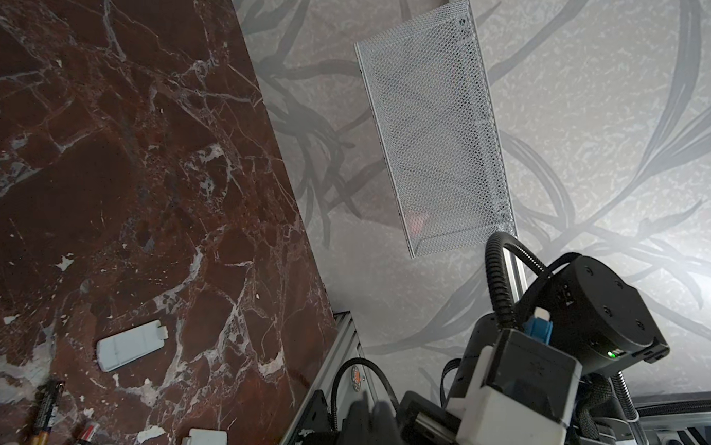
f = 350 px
A string stretched from the point at <454, 214> to the point at <479, 76> would measure 8.9 inches.
Along the camera's viewing axis, the point at <14, 349> is 9.8 inches out.
From the point at <313, 26> to the point at <621, 307> it is 25.5 inches.
The range from the camera to the point at <313, 26> is 25.9 inches.
The point at <376, 19> sits 24.7 inches from the camera.
